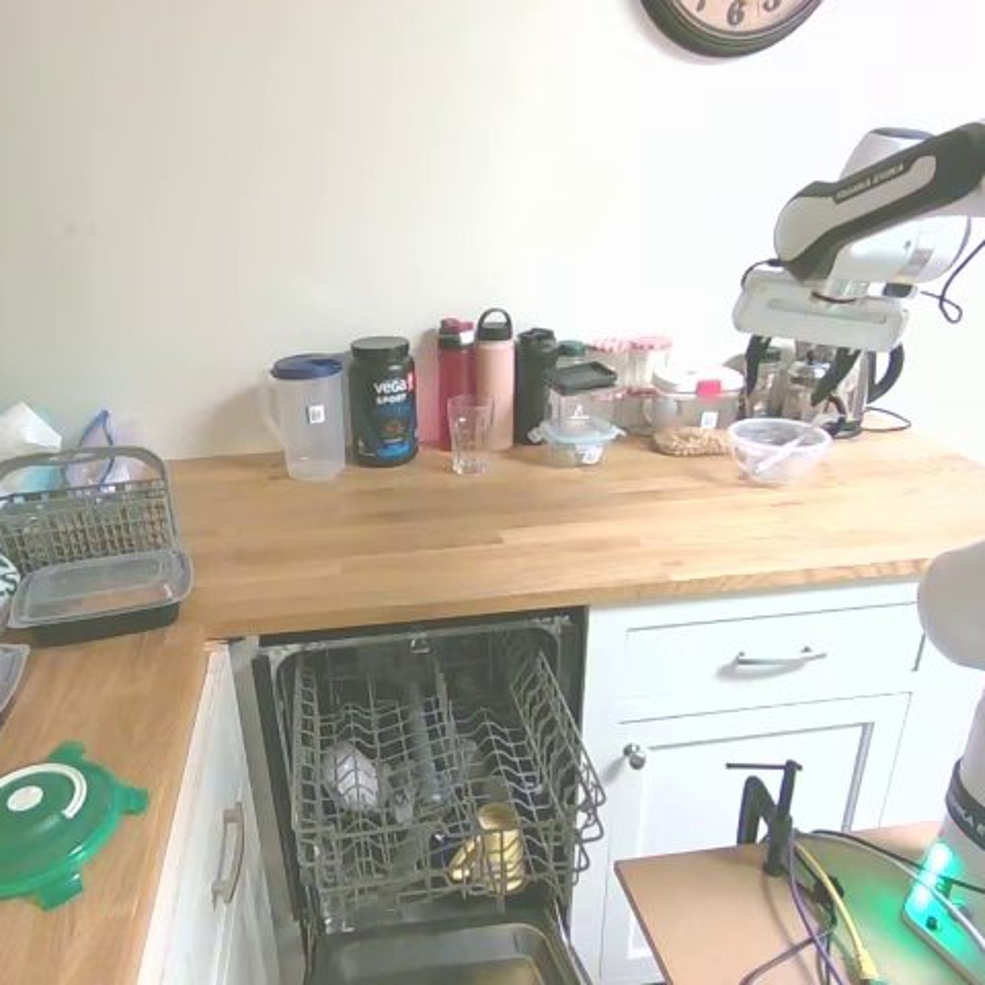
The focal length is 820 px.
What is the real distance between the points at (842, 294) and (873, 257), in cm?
13.8
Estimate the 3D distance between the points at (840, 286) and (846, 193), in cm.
19.6
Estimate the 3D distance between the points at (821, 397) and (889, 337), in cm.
10.8
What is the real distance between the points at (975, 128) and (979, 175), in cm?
3.9
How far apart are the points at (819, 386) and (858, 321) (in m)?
0.11
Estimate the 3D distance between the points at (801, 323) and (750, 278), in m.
0.09
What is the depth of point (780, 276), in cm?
98.8
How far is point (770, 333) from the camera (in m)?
1.02
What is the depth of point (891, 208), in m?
0.72
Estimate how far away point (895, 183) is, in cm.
71.8
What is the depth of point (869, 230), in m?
0.75
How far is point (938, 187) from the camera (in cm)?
67.8
